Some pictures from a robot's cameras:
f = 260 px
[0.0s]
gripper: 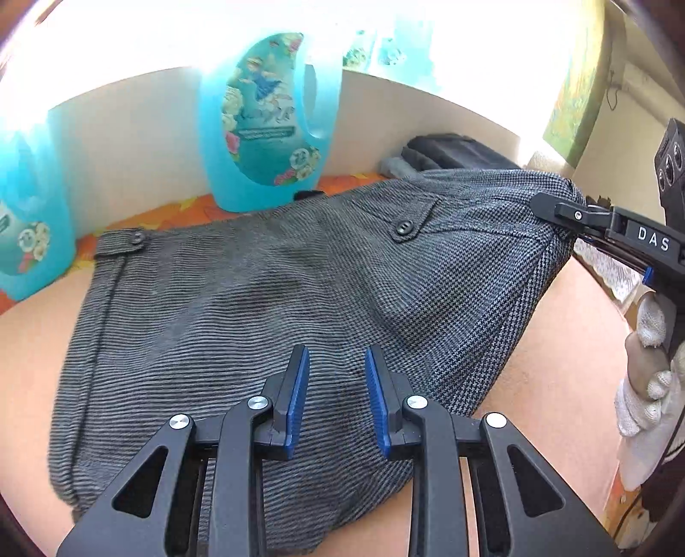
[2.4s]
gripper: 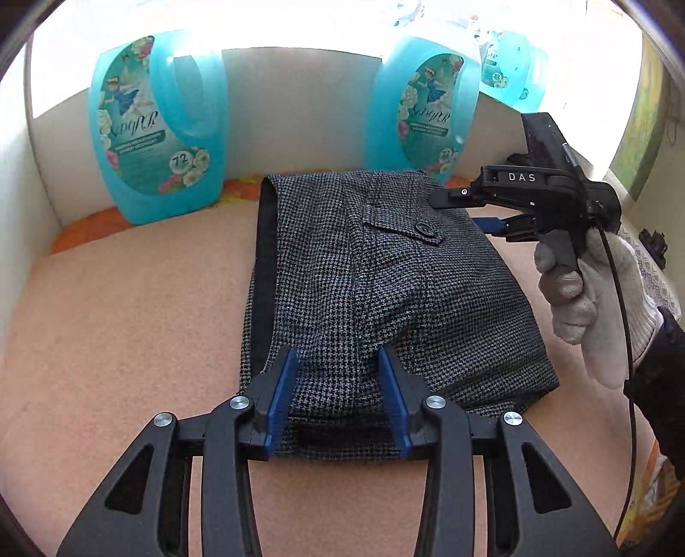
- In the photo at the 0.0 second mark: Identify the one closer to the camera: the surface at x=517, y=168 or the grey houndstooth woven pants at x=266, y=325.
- The grey houndstooth woven pants at x=266, y=325
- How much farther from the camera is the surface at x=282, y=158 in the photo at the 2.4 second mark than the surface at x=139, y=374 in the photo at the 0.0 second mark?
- 0.218 metres
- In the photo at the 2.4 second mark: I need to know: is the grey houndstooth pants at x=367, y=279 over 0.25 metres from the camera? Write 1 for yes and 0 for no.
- 0
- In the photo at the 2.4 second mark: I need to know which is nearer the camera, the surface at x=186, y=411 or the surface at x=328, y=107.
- The surface at x=186, y=411
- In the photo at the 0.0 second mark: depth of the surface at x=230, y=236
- 0.223 metres
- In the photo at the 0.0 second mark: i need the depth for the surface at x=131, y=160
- 0.216 metres
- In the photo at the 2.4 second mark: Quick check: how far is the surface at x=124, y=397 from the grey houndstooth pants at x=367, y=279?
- 0.176 metres
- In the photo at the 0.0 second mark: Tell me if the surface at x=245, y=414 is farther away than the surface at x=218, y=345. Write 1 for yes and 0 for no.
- 0
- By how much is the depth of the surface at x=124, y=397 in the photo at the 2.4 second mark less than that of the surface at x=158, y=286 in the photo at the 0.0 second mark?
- 0.052 metres
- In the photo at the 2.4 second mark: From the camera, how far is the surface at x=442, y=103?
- 0.252 metres
